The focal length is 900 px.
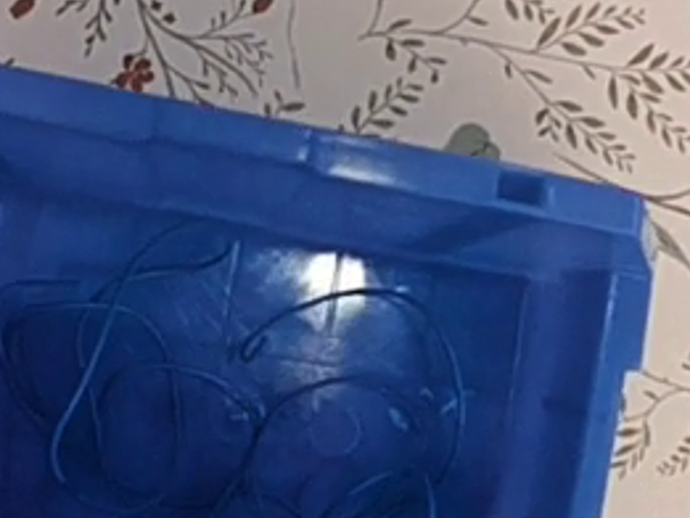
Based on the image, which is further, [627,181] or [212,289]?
[627,181]

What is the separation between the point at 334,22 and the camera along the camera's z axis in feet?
1.017

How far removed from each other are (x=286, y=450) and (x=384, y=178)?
132mm

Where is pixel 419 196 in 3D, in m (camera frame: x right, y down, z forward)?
(0.017, -0.014, 0.200)

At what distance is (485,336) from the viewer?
0.308 meters

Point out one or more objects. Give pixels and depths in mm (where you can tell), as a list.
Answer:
- blue cable [96, 355]
- bin [212, 141]: 189 mm

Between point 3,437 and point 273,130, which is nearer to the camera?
point 273,130

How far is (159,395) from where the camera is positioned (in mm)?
290

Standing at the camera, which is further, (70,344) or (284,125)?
(70,344)

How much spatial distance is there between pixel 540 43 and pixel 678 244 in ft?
0.302

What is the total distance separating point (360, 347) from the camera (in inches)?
11.86

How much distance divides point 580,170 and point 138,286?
16.2 centimetres

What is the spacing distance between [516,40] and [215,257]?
0.135 meters

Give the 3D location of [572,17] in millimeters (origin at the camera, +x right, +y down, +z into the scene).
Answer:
(86, -91, 325)

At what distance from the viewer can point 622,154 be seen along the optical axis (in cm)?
32.5

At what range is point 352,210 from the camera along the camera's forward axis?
234mm

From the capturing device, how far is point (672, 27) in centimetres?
33.2

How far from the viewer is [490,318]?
1.013 ft
